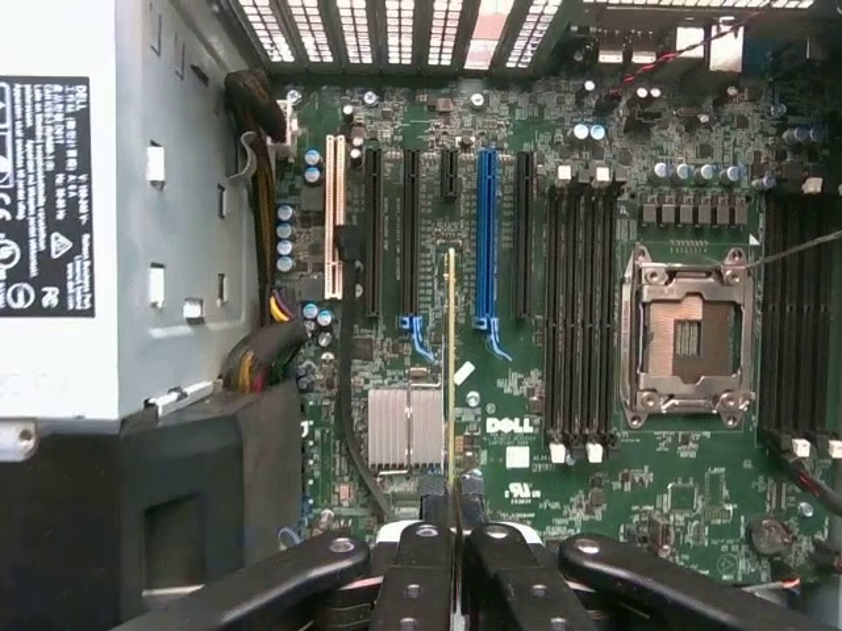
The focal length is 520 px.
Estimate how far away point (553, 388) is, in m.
0.292
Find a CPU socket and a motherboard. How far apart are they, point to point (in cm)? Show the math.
CPU socket: pixel (688, 314), depth: about 29.1 cm
Motherboard: pixel (576, 345), depth: about 29.0 cm
Offset in the image plane: about 6.6 cm
Depth offset = 29.1 - 29.0 = 0.1 cm
Straight-line distance = sqrt(offset in the image plane^2 + depth offset^2) = sqrt(6.6^2 + 0.1^2) = 6.6 cm
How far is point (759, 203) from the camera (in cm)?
29.4
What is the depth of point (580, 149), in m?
0.290
